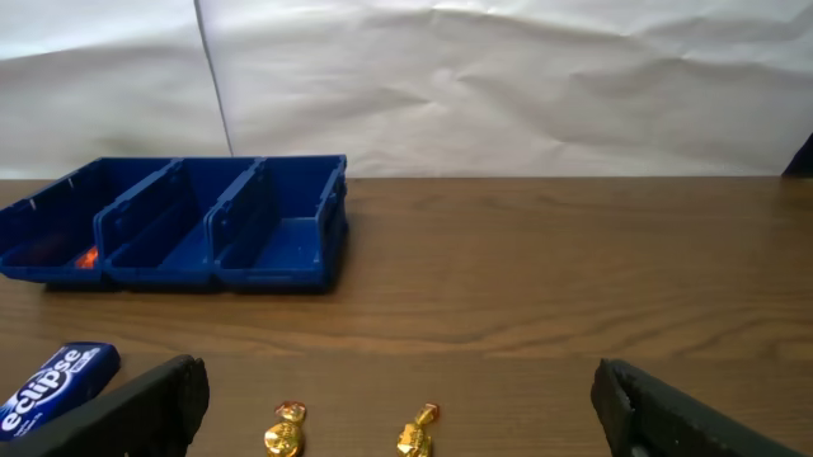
<question>Horizontal alignment with the gold-wrapped candy located at column 283, row 436 requires moving which way, left or right?</question>
<answer>Left.</answer>
<question>I'm aiming for the blue pack located at column 69, row 381: left or right from here?</question>
<answer>Left.</answer>
<question>Figure out whether the blue tray located at column 233, row 221 lies left or right of the hand.</question>
<answer>Left.</answer>
<question>What's the image-vertical offset of the gold-wrapped candy located at column 283, row 436 from the gripper's line in the wrist camera?</question>
<answer>6.4 inches down.</answer>
